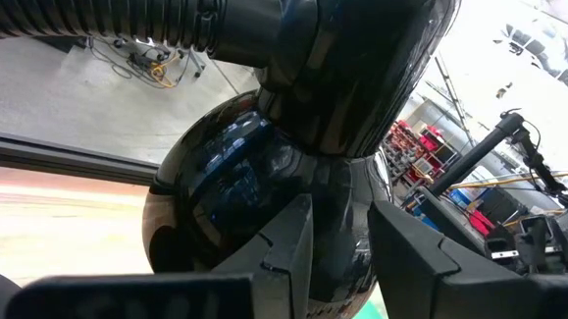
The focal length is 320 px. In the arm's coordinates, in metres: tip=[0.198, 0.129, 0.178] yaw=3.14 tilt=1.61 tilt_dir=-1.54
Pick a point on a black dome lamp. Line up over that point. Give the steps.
Black dome lamp: pixel (254, 200)
Where the gripper would land: (343, 210)
Gap right in the image ≈ -0.026 m
Gap up in the image ≈ -0.002 m
Image right, in the arm's axes = (cos(yaw), sin(yaw)) = (cos(3.14), sin(3.14)) = (-1.000, 0.002)
Image up, in the arm's axes = (-sin(yaw), cos(yaw)) = (-0.002, -1.000)
Move = gap right · image right + gap up · image up = -0.026 · (-1.000, 0.002) + (-0.002) · (-0.002, -1.000) = (0.026, 0.002) m
Target = tip + move = (0.198, 0.129) + (0.026, 0.002) = (0.224, 0.131) m
Length of the move = √(0.026² + 0.002²) = 0.026 m
Lined up before moving (within 0.02 m)? 0.026 ≥ 0.02, so no
